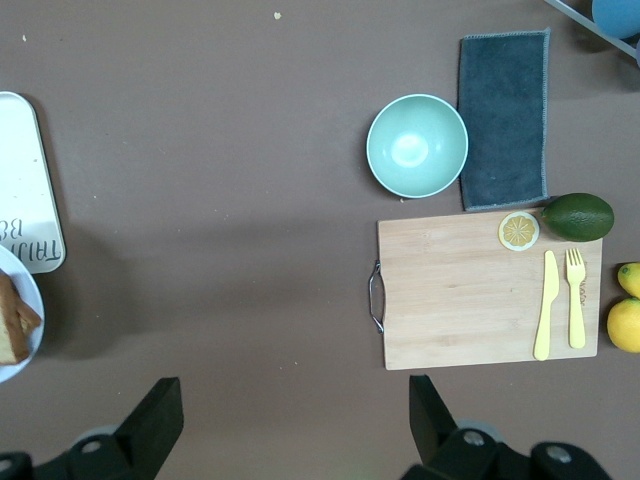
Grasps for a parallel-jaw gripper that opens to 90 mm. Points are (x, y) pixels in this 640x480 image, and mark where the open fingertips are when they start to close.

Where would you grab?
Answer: [[566, 247], [576, 186]]

